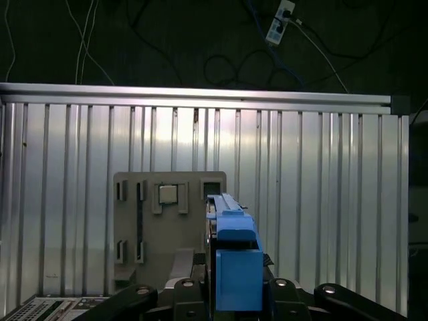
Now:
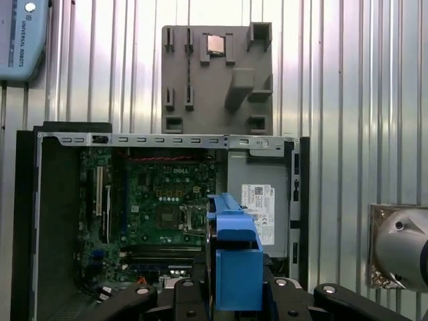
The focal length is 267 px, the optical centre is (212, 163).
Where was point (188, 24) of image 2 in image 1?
[141, 170]
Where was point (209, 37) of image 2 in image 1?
[161, 187]
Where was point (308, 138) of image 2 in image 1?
out of view
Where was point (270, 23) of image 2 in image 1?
[221, 182]
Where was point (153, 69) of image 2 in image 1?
[105, 219]
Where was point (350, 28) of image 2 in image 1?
[308, 169]
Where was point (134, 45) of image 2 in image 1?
[85, 193]
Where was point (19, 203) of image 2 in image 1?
out of view
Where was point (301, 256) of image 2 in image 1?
out of view
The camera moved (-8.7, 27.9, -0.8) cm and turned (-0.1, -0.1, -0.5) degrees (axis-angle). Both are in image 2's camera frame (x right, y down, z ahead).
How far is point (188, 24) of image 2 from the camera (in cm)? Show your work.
In image 1: (141, 170)
Lens distortion: small
With the camera's turn undone = (141, 170) rotated by (0.1, 0.1, 0.5) degrees = (141, 169)
Disparity in y = 169 - 24 = 145 px
Pixels from centre = 169 - 163 = 6 px
Depth = (focal length * move down - pixels from centre * move ahead) / disparity = (267 * 27.9 - 6 * (-0.8)) / 145 = (7449.3 - (-4.8)) / 145 = 7454.1 / 145 = 51.4 cm
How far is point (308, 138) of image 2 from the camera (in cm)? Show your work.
In image 1: out of view, so can't triangulate
Estimated depth ~ 33.2 cm
